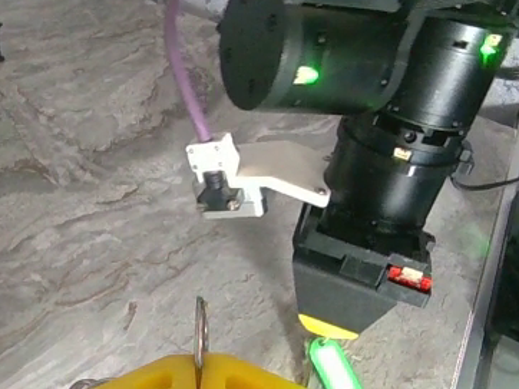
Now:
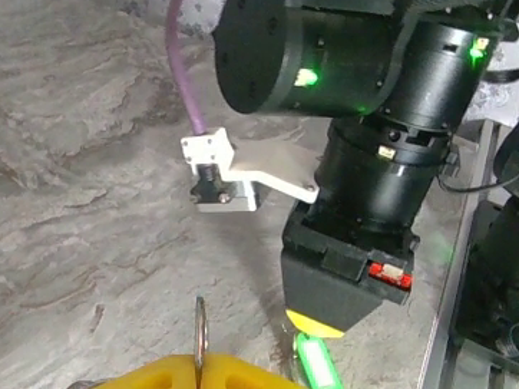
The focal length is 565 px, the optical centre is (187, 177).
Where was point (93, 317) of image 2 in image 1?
[127, 315]
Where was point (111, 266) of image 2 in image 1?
[142, 263]
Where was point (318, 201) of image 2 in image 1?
moved
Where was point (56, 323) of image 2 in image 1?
[90, 321]
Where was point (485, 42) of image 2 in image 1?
moved
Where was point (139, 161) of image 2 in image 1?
[169, 155]
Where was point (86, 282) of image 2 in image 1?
[119, 279]
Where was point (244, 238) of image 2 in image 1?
[275, 232]
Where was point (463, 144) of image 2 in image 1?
[501, 130]
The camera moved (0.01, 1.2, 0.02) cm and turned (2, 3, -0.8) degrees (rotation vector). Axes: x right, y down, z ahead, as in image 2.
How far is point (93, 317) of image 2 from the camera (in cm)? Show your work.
Same point in image 1: (127, 315)
Lens distortion: small
With the camera's turn undone = (127, 315) rotated by (-2, -3, 0.8) degrees = (94, 336)
Shift in y = 336 - 317 = 19 px
Pixels from centre = 336 - 177 = 159 px
Depth = (focal length * move down - pixels from centre * move ahead) / shift = (565 * 1.2 - 159 * 0.02) / 19 = (678 - 3.18) / 19 = 674.82 / 19 = 35.5 cm
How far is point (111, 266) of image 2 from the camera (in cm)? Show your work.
Same point in image 1: (142, 263)
Lens distortion: small
With the camera's turn undone = (142, 263) rotated by (-2, -3, 0.8) degrees = (110, 283)
Shift in y = 283 - 266 = 17 px
Pixels from centre = 283 - 177 = 106 px
Depth = (focal length * move down - pixels from centre * move ahead) / shift = (565 * 1.2 - 106 * 0.02) / 17 = (678 - 2.12) / 17 = 675.88 / 17 = 39.8 cm
